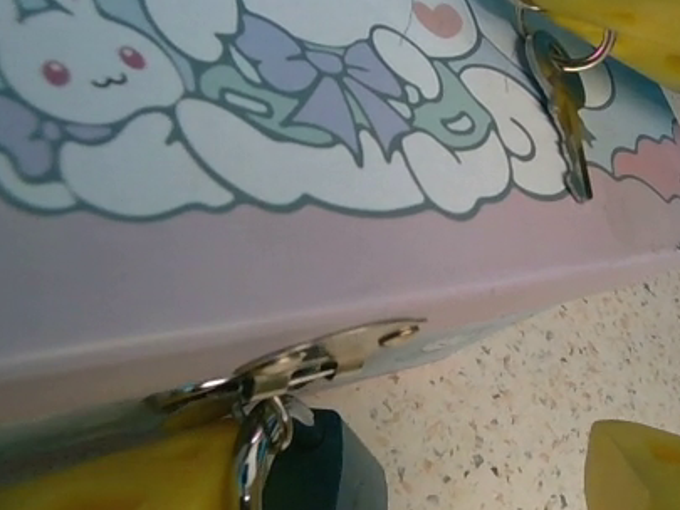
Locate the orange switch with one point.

Not visible

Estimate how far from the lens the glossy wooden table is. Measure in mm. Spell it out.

Not visible

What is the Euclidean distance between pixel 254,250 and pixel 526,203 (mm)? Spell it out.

Thirty-eight millimetres

